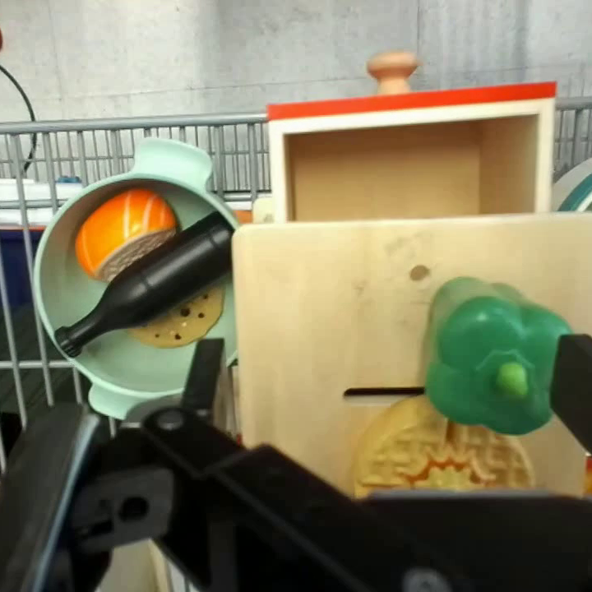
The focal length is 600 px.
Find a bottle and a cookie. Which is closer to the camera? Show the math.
Bottle: pixel (154, 275), depth ≈ 31.4 cm
Cookie: pixel (183, 320), depth ≈ 35.1 cm
Depths: 31.4 < 35.1
Answer: bottle
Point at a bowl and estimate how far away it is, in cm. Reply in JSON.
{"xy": [65, 262], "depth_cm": 33.0}
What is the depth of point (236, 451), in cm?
9.7
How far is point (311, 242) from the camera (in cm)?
24.3
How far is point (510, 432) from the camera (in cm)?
20.1
